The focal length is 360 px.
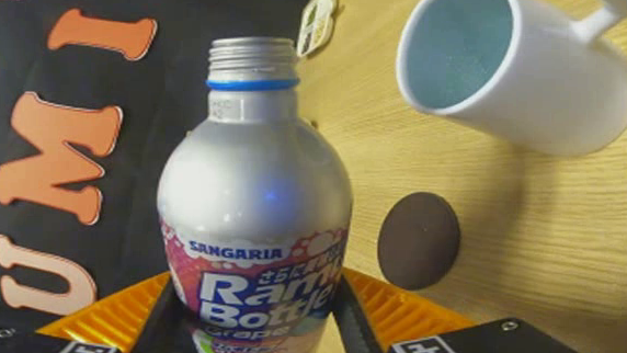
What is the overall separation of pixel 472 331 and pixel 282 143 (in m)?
0.080

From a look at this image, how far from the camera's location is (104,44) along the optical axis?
1.767ft

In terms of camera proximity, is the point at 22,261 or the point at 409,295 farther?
the point at 22,261

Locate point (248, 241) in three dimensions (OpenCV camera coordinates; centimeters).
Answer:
(-1.7, 2.0, 9.2)

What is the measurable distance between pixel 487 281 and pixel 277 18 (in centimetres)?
63.7

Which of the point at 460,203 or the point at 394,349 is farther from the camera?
the point at 460,203

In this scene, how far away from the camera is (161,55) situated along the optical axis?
1.901 ft

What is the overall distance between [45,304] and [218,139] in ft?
2.620

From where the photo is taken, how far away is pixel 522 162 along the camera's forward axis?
14.5 cm

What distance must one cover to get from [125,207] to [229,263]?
611 millimetres

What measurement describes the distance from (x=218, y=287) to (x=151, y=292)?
3.1 cm

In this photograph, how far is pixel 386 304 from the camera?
112mm

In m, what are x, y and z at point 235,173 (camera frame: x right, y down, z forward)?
(-0.020, -0.001, 0.091)

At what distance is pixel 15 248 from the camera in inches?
21.28

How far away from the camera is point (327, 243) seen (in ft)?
0.346

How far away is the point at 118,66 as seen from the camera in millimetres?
557

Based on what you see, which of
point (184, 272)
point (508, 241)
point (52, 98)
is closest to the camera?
point (184, 272)

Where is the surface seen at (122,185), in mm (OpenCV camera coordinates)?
(-352, 25, 601)

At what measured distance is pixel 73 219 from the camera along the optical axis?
0.580m

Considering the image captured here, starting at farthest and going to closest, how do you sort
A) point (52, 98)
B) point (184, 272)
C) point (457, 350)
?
point (52, 98)
point (184, 272)
point (457, 350)

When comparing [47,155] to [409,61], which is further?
[47,155]

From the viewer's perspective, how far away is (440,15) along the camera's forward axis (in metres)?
0.105

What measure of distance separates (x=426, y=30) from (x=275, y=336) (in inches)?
5.13
